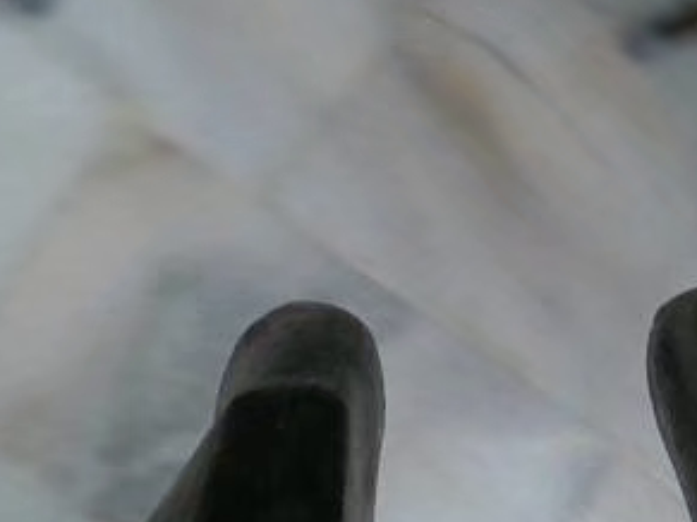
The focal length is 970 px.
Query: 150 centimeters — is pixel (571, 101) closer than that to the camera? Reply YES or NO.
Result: YES.
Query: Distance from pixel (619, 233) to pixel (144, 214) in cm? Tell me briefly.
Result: Around 35.5 centimeters, point to point.
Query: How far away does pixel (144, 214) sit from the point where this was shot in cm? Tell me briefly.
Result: It's roughly 70.1 centimeters from the lens.
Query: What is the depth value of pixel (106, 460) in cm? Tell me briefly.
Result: Roughly 64.7 centimeters from the viewpoint.
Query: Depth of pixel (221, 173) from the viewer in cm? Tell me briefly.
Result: Around 71.9 centimeters.
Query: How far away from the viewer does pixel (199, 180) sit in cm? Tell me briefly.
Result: The depth is 71.5 centimeters.
